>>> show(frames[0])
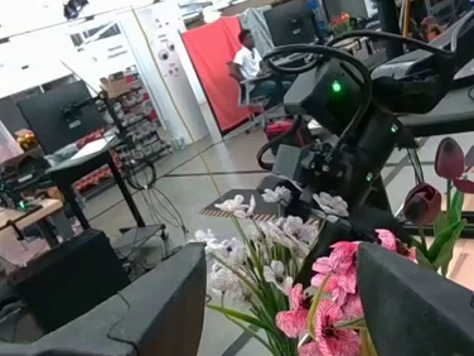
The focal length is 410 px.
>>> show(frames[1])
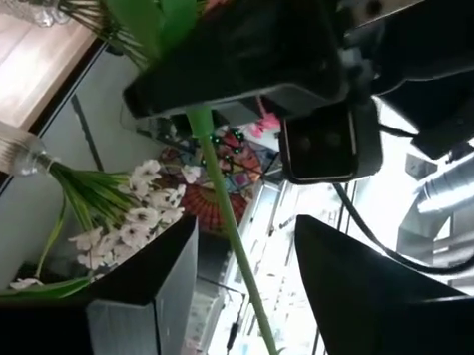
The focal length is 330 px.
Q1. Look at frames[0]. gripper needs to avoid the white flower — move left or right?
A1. Left

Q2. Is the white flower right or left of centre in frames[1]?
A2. Left

